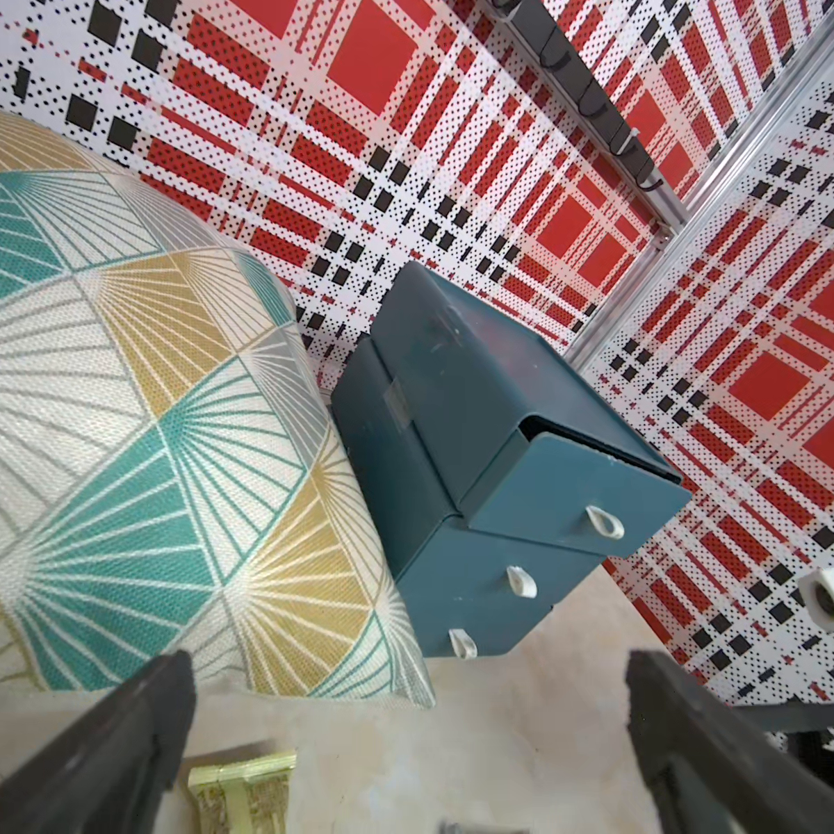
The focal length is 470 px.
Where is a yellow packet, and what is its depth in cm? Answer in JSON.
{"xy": [239, 791], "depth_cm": 23.0}
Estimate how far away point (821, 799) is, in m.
0.059
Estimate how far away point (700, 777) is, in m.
0.074
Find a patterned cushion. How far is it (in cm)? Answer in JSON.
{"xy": [44, 484], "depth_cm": 17.4}
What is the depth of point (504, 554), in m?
0.320
